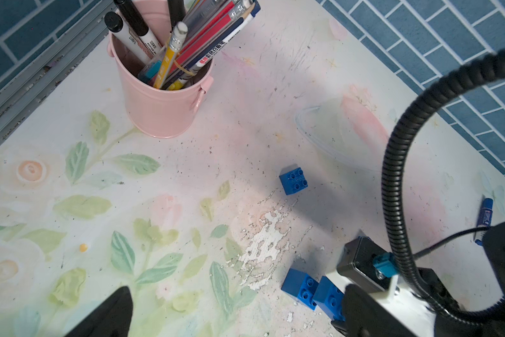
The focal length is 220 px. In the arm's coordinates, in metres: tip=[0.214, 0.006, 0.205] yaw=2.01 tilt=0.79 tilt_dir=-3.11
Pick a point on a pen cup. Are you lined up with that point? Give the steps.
Pen cup: pixel (162, 111)
Going straight down, the gripper lands at: (180, 246)
Gap right in the picture ≈ -0.035 m
Gap up in the picture ≈ 0.132 m
Picture right, in the arm's axes = (cos(yaw), sin(yaw)) = (cos(2.01), sin(2.01)) = (-0.425, 0.905)
Picture up, in the arm's axes = (-sin(yaw), cos(yaw)) = (-0.905, -0.425)
Move = gap right × picture right + gap up × picture up = -0.035 × (-0.425, 0.905) + 0.132 × (-0.905, -0.425) = (-0.105, -0.088) m
Target = tip + move = (0.214, 0.006) + (-0.105, -0.088) = (0.109, -0.082) m
Distance to move = √((-0.105)² + (-0.088)²) = 0.137 m
Lined up (within 0.02 m)? 0.137 ≥ 0.02, so no
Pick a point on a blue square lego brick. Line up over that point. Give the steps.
Blue square lego brick: pixel (328, 295)
Going straight down, the gripper lands at: (180, 246)
Gap right in the picture ≈ 0.159 m
Gap up in the picture ≈ -0.050 m
Picture right, in the arm's axes = (cos(yaw), sin(yaw)) = (cos(2.01), sin(2.01)) = (-0.425, 0.905)
Picture up, in the arm's axes = (-sin(yaw), cos(yaw)) = (-0.905, -0.425)
Move = gap right × picture right + gap up × picture up = 0.159 × (-0.425, 0.905) + (-0.050) × (-0.905, -0.425) = (-0.022, 0.165) m
Target = tip + move = (0.214, 0.006) + (-0.022, 0.165) = (0.192, 0.171) m
Distance to move = √((-0.022)² + 0.165²) = 0.166 m
Already lined up (within 0.02 m)? 0.166 ≥ 0.02, so no
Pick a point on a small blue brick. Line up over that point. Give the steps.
Small blue brick: pixel (300, 285)
Going straight down, the gripper lands at: (180, 246)
Gap right in the picture ≈ 0.151 m
Gap up in the picture ≈ -0.048 m
Picture right, in the arm's axes = (cos(yaw), sin(yaw)) = (cos(2.01), sin(2.01)) = (-0.425, 0.905)
Picture up, in the arm's axes = (-sin(yaw), cos(yaw)) = (-0.905, -0.425)
Move = gap right × picture right + gap up × picture up = 0.151 × (-0.425, 0.905) + (-0.048) × (-0.905, -0.425) = (-0.021, 0.157) m
Target = tip + move = (0.214, 0.006) + (-0.021, 0.157) = (0.193, 0.163) m
Distance to move = √((-0.021)² + 0.157²) = 0.158 m
Already lined up (within 0.02 m)? 0.158 ≥ 0.02, so no
